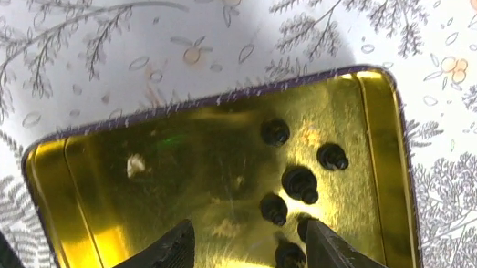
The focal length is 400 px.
How much do the fingers need to go left or right to get in line with the gold tin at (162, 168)?
5 centimeters to the left
How far must the end effector move forward until its tips are level with the gold tin?
around 7 centimeters
